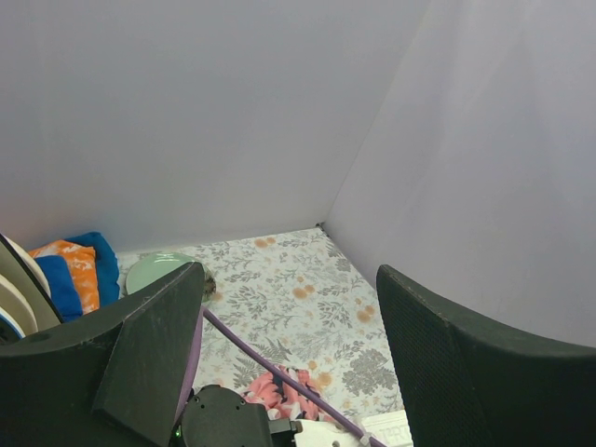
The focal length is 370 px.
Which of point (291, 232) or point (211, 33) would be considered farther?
point (291, 232)

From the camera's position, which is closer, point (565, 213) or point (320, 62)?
point (565, 213)

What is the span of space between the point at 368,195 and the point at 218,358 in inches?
25.83

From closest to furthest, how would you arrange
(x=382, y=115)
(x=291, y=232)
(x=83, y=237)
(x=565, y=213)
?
(x=565, y=213) < (x=83, y=237) < (x=382, y=115) < (x=291, y=232)

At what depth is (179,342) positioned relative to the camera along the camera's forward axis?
11.9 cm

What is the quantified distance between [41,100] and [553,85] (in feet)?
3.110

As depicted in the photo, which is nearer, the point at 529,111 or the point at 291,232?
the point at 529,111

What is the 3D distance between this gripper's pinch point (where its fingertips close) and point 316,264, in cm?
94.1

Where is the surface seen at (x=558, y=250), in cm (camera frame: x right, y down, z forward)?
(54.7, 4.9, 73.8)

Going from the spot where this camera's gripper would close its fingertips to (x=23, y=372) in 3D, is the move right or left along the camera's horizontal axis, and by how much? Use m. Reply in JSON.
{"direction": "left", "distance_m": 0.036}

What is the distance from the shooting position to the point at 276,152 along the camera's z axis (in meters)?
0.955

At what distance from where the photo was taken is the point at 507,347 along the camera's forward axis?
65 millimetres

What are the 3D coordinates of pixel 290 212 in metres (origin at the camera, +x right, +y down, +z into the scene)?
(-0.002, -0.044, 1.143)

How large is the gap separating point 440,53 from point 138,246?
88.9cm

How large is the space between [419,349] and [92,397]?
7.8cm

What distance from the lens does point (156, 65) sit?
2.198 ft

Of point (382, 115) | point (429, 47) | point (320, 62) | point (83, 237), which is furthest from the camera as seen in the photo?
point (382, 115)

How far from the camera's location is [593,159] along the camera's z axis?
2.207 ft

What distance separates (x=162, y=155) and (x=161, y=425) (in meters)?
0.759

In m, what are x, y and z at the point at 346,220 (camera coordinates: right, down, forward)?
(0.185, -0.022, 1.206)

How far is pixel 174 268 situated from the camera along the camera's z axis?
878 millimetres

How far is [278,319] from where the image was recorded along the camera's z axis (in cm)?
87.1

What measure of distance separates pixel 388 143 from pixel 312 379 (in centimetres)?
66.9

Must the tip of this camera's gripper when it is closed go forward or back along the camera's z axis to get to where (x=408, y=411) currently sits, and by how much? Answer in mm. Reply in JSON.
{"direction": "back", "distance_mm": 42}

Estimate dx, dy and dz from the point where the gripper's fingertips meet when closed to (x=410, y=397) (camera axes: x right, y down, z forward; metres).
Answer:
(0.036, 0.031, -0.044)

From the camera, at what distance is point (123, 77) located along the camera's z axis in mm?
654

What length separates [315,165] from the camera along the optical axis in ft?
3.505
